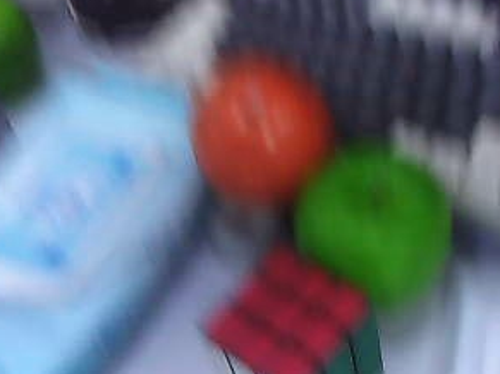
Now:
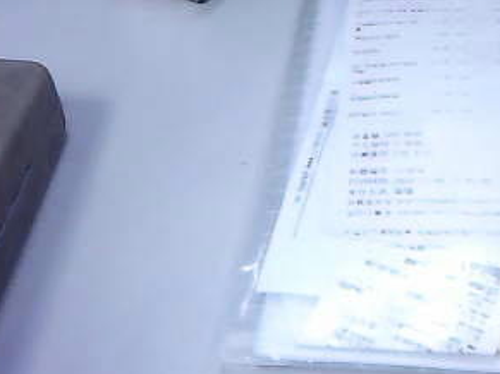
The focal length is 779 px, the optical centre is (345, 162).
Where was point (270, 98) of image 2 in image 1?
out of view
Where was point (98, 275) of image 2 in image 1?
out of view
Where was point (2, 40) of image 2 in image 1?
out of view
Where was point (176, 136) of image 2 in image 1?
out of view
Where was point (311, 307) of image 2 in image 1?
out of view
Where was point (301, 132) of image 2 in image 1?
out of view
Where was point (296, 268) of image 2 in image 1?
out of view
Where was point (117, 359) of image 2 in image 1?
out of view
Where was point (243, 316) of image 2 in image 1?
out of view
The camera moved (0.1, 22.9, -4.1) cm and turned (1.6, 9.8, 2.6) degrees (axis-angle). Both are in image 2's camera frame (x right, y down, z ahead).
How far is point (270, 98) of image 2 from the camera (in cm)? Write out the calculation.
In image 1: out of view, so can't triangulate
Estimated depth ≈ 33.3 cm
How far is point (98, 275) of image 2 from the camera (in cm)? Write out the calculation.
In image 1: out of view, so can't triangulate
Estimated depth ≈ 26.6 cm
